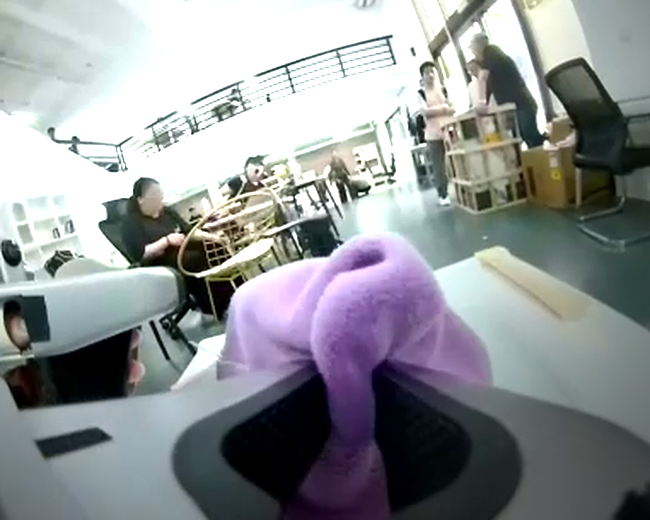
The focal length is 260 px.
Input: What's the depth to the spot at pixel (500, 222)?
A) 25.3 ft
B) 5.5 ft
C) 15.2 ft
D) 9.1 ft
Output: B
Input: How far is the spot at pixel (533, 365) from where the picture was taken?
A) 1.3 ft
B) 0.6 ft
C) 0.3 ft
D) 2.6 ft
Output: B
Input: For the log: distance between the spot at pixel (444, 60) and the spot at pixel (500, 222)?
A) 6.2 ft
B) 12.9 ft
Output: B
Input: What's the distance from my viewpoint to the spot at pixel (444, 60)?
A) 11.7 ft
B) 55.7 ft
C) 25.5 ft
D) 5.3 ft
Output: A
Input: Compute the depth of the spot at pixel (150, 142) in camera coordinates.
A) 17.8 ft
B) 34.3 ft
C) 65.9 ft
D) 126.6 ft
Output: A
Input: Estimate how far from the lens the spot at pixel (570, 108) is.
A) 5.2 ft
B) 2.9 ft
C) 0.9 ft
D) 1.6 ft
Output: B
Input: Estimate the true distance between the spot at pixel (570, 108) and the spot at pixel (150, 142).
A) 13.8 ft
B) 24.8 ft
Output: B
